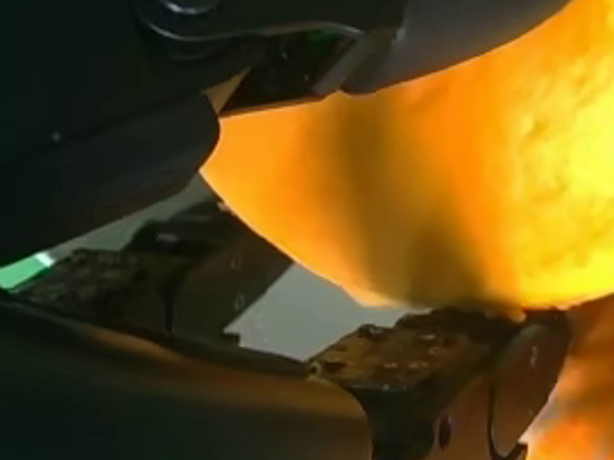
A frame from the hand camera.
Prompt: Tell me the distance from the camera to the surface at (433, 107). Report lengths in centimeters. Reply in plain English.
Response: The depth is 12.5 centimetres.

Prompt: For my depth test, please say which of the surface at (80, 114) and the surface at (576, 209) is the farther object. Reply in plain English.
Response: That's the surface at (576, 209).

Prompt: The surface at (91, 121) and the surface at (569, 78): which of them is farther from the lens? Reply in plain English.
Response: It's the surface at (569, 78).

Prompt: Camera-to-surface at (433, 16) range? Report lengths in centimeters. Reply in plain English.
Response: It's 9.7 centimetres away.

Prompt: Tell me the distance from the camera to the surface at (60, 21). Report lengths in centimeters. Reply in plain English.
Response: Depth: 7.6 centimetres.

